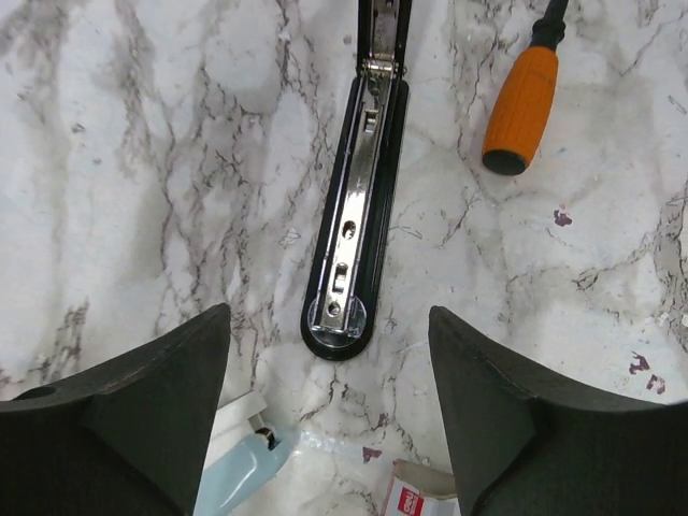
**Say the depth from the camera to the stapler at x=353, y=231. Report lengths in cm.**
Somewhere near 20.0 cm.

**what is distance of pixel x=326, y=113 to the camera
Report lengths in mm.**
Depth: 236 mm.

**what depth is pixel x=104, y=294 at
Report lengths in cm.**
Maybe 22.8 cm.

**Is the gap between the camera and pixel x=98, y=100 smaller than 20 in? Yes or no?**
Yes.

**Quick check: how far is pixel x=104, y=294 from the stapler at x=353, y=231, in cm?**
Looks like 14.1 cm.

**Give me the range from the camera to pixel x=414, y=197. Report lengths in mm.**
Maybe 224 mm.

